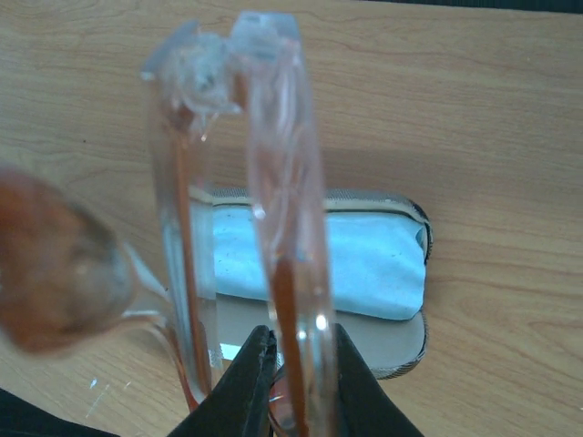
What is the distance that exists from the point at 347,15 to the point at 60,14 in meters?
0.323

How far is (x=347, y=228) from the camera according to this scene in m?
0.205

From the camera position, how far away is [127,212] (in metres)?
0.292

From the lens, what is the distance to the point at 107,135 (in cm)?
32.0

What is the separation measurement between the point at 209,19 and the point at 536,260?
1.036 ft

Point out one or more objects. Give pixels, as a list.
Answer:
- sunglasses (282,182)

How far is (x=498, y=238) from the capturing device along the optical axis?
20.6 centimetres

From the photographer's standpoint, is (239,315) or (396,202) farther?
(239,315)

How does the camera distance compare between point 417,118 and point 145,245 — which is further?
point 145,245

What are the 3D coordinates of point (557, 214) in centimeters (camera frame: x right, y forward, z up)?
(15.1, 20.0, 0.1)

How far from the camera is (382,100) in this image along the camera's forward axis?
0.815 feet

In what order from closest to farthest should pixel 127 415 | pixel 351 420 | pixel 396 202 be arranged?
pixel 351 420 < pixel 396 202 < pixel 127 415

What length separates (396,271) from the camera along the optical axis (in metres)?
0.198

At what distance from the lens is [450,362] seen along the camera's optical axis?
0.649 ft

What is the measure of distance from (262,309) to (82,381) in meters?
0.159

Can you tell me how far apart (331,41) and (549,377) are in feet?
0.846

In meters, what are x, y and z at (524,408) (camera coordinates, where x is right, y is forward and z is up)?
(0.121, 0.183, -0.099)

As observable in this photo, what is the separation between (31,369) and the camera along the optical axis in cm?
28.2
